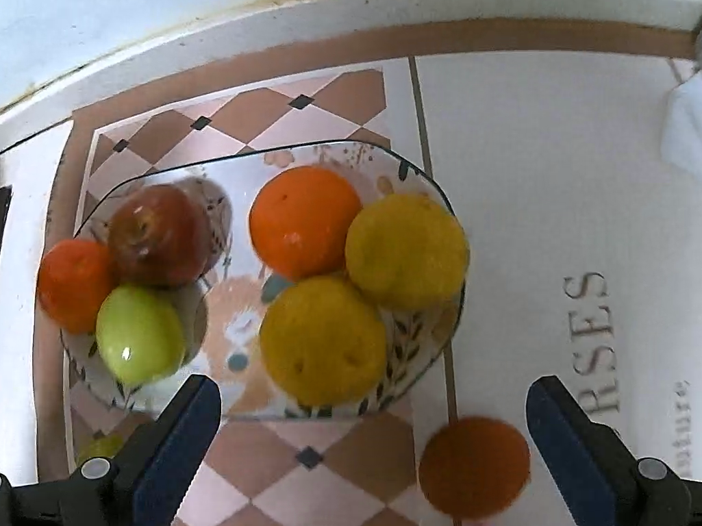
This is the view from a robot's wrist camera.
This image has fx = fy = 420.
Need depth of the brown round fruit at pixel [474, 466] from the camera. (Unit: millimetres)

177mm

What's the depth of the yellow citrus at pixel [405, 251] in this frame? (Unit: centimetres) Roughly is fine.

18cm

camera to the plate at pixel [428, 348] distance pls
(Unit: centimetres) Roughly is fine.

21cm

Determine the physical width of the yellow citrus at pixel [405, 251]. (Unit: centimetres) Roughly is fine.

6cm

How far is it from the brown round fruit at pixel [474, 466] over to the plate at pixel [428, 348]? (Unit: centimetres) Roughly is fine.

6cm

